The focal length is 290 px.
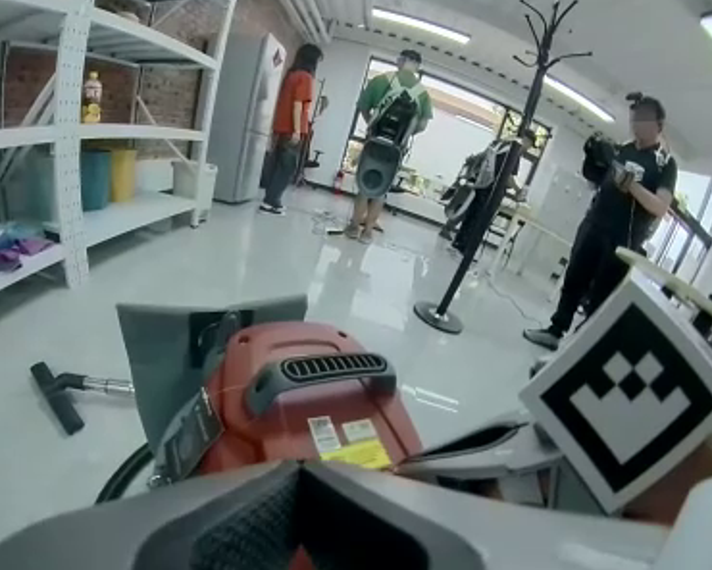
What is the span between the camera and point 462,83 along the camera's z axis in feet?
14.178

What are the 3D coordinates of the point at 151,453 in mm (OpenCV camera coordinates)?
(-393, 325, 419)

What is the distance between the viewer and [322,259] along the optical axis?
1799 mm

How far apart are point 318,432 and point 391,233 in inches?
122.87

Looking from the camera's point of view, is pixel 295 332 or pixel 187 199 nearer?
pixel 295 332

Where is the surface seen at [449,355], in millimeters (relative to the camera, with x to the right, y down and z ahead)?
(410, 295, 1236)

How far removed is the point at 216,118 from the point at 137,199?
1142 millimetres

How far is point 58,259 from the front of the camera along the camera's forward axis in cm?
68.5

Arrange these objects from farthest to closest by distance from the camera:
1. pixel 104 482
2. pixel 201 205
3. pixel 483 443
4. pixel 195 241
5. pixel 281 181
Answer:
1. pixel 281 181
2. pixel 201 205
3. pixel 195 241
4. pixel 104 482
5. pixel 483 443

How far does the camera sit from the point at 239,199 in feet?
7.864

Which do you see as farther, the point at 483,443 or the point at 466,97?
the point at 466,97

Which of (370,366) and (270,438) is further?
(370,366)

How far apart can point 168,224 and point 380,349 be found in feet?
4.858

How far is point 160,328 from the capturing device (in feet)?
0.967

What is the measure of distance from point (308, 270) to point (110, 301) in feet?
3.202

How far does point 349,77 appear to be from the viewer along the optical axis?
436.2 cm

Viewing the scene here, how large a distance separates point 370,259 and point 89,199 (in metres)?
1.734

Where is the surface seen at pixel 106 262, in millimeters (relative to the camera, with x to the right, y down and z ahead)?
(-1063, -132, 989)

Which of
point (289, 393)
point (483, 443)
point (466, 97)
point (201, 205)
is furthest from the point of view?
point (466, 97)

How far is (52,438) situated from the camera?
343 millimetres

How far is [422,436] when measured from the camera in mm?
757

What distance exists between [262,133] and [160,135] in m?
1.480

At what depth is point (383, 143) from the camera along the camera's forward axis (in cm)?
245.5
